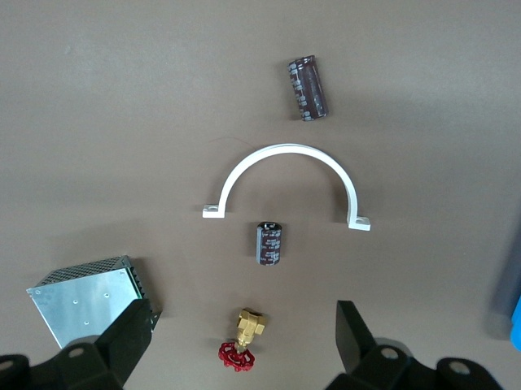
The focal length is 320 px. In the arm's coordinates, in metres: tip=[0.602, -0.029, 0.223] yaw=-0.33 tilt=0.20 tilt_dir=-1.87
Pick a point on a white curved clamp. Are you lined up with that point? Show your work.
White curved clamp: at (212, 210)
Going straight down, the gripper lands at: (253, 195)
Gap right in the picture ~ -0.046 m
Gap up in the picture ~ -0.010 m
Picture right, in the arm's axes = (cos(yaw), sin(yaw)) = (cos(-0.33), sin(-0.33)) = (0.946, -0.324)
Picture up, in the arm's axes = (-sin(yaw), cos(yaw)) = (0.324, 0.946)
Move = gap right * picture right + gap up * picture up = -0.046 * (0.946, -0.324) + (-0.010) * (0.324, 0.946) = (-0.047, 0.005) m
Target = tip + move = (0.602, -0.029) + (-0.047, 0.005) = (0.555, -0.024) m
Length of the move = sqrt((-0.047)**2 + 0.005**2) = 0.047 m
Lined up (within 0.02 m)? 0.047 >= 0.02, so no
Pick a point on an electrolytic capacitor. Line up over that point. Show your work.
Electrolytic capacitor: at (269, 231)
Going straight down, the gripper lands at: (253, 195)
Gap right in the picture ~ 0.019 m
Gap up in the picture ~ -0.037 m
Picture right, in the arm's axes = (cos(yaw), sin(yaw)) = (cos(-0.33), sin(-0.33)) = (0.946, -0.324)
Picture up, in the arm's axes = (-sin(yaw), cos(yaw)) = (0.324, 0.946)
Move = gap right * picture right + gap up * picture up = 0.019 * (0.946, -0.324) + (-0.037) * (0.324, 0.946) = (0.006, -0.041) m
Target = tip + move = (0.602, -0.029) + (0.006, -0.041) = (0.608, -0.070) m
Length of the move = sqrt(0.006**2 + (-0.041)**2) = 0.041 m
Lined up already (within 0.02 m)? 0.041 >= 0.02, so no
